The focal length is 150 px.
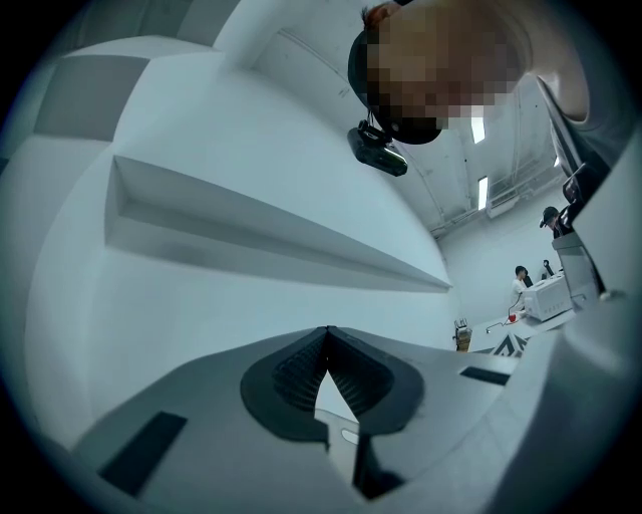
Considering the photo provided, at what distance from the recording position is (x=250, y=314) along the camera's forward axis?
380 mm

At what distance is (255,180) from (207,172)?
0.124 meters

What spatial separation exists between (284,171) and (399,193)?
232.5cm

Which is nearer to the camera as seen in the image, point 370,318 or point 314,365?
point 314,365

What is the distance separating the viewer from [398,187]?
2.299 meters

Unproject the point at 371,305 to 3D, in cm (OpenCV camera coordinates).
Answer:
(26.7, 27.4, 77.1)

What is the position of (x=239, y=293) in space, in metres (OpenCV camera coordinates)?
(-0.230, 0.107, 0.382)

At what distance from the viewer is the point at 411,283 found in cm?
135.2

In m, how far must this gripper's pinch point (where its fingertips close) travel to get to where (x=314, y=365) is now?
0.034

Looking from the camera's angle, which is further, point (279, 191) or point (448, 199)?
point (448, 199)

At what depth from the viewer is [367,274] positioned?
86.0 cm

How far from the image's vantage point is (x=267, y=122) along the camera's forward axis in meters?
0.517

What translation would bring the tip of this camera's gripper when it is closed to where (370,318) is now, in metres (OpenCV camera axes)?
(0.240, 0.273, 0.610)

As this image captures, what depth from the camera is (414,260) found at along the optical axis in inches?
45.02

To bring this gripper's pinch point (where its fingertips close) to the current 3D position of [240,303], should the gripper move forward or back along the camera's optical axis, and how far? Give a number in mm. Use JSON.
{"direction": "forward", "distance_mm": 264}

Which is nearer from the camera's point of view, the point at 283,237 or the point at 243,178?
the point at 243,178

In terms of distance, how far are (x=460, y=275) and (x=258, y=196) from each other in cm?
504.4

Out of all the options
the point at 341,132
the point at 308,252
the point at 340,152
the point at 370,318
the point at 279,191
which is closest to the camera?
the point at 279,191

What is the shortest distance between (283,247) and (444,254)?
500.7 cm

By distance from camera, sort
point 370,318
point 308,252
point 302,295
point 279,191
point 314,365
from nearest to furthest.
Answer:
point 314,365, point 279,191, point 302,295, point 308,252, point 370,318

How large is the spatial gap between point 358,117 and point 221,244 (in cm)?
190.1

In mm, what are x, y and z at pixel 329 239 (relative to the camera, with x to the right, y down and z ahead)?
(28, -60, 575)

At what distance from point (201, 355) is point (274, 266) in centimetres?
32.9

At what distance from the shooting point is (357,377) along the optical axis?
72 millimetres

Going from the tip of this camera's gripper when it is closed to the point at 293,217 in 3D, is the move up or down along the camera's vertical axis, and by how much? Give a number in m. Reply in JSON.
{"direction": "up", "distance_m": 0.164}

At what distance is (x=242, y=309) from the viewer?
37.1 centimetres

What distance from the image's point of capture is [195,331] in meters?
0.272
